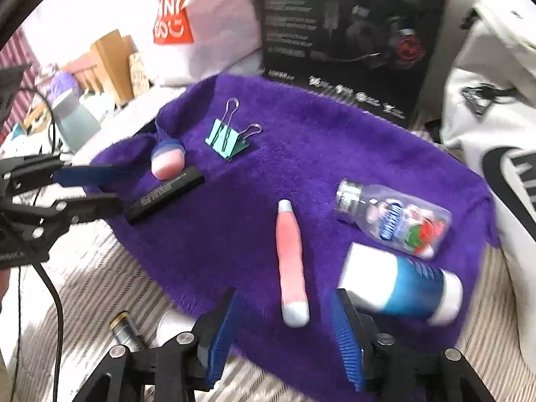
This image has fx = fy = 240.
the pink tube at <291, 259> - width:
1.6 cm
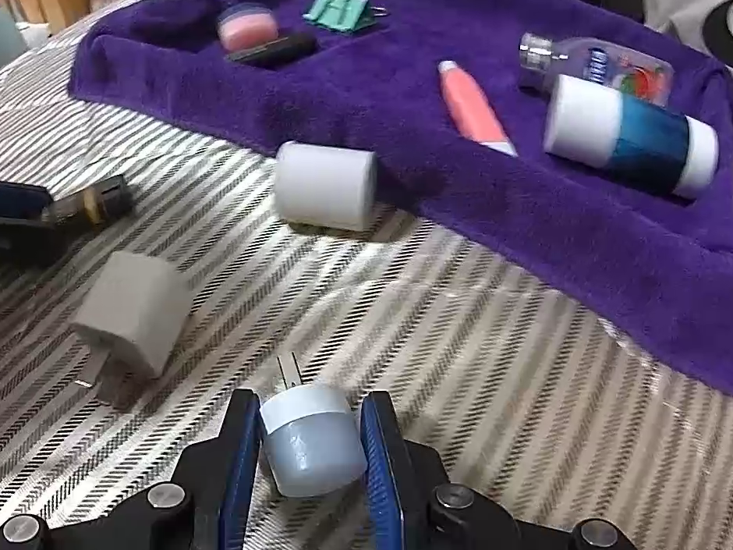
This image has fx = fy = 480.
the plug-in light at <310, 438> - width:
2.1 cm
